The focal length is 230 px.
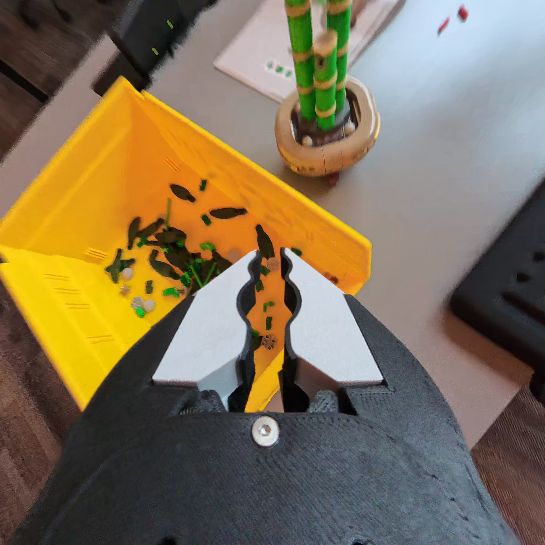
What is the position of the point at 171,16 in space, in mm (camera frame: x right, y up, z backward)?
(-158, 402, -358)

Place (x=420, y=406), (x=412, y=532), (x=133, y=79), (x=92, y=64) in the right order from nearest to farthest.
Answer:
1. (x=412, y=532)
2. (x=420, y=406)
3. (x=133, y=79)
4. (x=92, y=64)

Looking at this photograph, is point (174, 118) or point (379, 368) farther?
point (174, 118)

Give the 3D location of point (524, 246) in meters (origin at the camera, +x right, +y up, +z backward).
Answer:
(0.209, 0.022, -0.190)

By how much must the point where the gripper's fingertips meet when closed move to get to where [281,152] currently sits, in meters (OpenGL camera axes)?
(0.009, 0.108, -0.080)

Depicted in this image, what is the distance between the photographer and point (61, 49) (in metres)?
1.684

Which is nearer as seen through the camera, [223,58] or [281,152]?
[281,152]

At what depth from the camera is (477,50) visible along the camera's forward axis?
0.250 meters

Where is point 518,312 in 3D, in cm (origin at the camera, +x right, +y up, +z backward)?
(19.7, -3.2, -18.3)

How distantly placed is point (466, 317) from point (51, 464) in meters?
1.731

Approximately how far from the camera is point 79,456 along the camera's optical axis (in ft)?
0.164

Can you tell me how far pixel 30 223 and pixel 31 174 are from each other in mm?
249

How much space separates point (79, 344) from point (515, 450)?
3.928ft

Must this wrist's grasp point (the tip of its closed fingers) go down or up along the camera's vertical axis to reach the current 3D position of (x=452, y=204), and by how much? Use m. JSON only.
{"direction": "up", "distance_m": 0.053}

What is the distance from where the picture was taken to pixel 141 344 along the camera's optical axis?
7.5cm

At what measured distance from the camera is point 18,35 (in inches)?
73.20

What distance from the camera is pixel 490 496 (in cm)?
72.9

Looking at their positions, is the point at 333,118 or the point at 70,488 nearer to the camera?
the point at 70,488

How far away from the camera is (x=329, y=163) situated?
0.705ft

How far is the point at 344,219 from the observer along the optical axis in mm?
250

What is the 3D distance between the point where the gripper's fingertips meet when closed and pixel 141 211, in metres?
0.249

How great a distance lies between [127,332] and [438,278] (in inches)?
12.62

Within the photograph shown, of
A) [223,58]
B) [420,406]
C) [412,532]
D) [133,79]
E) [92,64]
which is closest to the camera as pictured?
[412,532]

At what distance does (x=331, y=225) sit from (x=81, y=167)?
0.869 feet

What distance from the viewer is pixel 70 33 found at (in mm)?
1689

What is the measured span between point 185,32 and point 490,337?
1.893 ft

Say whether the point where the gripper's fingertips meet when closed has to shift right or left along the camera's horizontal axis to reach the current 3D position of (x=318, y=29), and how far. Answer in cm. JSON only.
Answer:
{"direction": "right", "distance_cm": 6.1}
